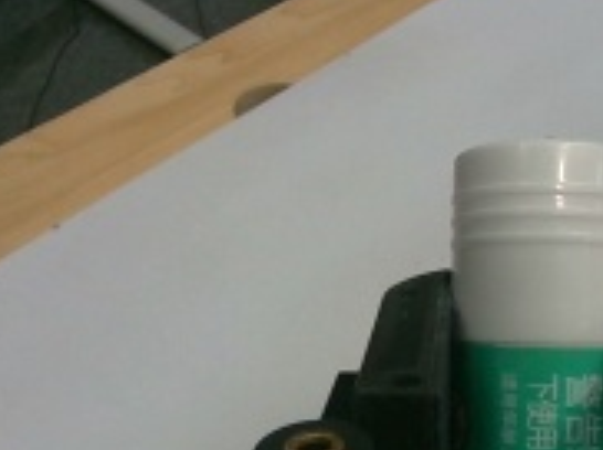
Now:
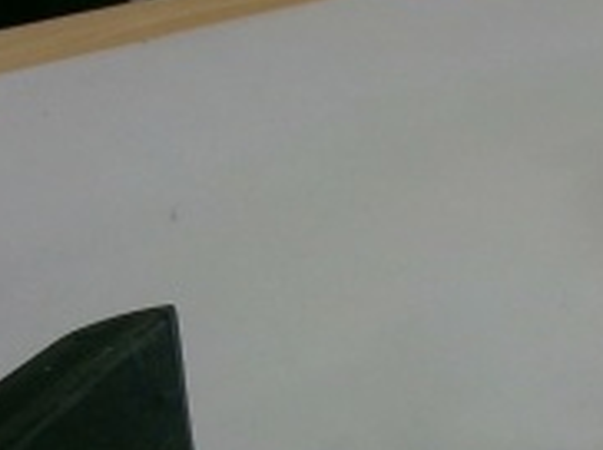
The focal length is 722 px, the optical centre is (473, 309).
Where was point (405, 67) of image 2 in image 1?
out of view
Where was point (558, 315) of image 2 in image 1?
out of view
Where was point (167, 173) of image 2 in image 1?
out of view
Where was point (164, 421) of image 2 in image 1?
on the gripper
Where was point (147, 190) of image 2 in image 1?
out of view
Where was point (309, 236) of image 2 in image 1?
out of view
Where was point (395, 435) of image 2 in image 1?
out of view
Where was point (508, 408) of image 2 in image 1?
out of view
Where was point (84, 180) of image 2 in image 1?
out of view
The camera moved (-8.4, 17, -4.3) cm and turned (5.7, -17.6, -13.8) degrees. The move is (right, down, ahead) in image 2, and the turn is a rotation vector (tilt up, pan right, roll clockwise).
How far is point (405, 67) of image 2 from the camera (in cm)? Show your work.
Match in image 1: out of view, so can't triangulate
Estimated depth ≈ 32.9 cm
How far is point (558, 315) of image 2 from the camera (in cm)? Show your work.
Match in image 1: out of view, so can't triangulate
Estimated depth ≈ 22.3 cm
